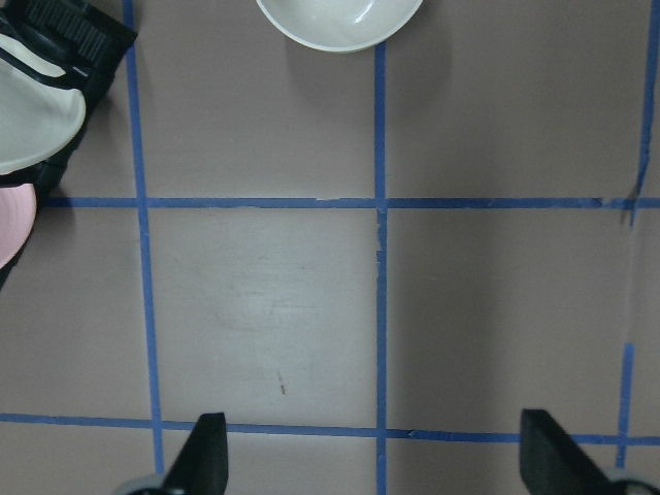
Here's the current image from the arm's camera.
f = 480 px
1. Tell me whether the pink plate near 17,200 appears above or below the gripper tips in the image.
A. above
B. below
A.
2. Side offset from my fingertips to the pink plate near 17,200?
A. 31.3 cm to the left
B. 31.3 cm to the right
A.
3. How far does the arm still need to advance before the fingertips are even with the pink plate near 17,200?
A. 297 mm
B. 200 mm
A.
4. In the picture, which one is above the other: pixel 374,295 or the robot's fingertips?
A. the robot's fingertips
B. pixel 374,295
B.
